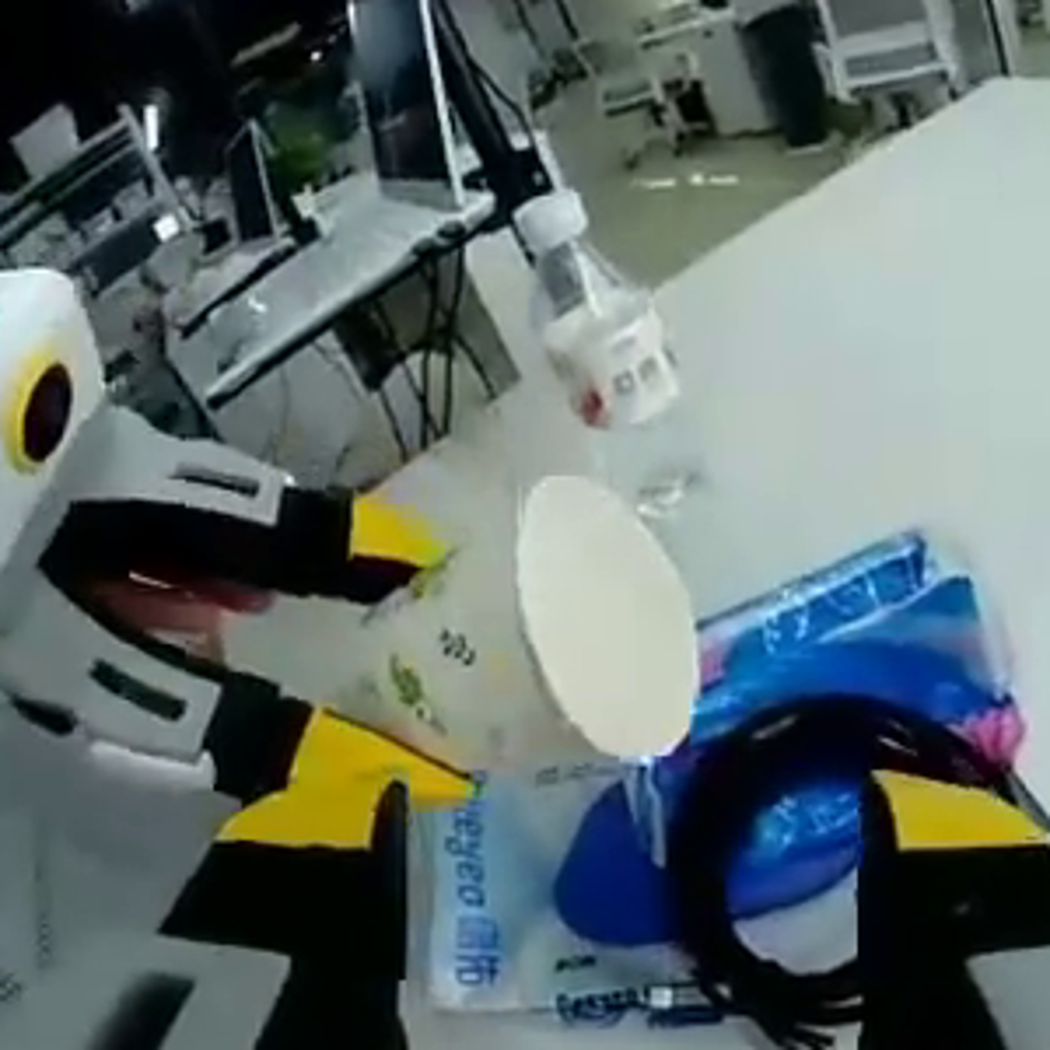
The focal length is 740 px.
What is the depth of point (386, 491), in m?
0.548
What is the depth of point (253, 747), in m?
0.151
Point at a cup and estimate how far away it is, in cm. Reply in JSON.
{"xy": [526, 635], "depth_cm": 14.4}
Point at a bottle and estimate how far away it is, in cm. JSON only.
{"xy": [600, 337], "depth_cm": 34.0}
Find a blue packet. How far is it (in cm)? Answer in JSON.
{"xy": [820, 677], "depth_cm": 23.8}
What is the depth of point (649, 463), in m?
0.378
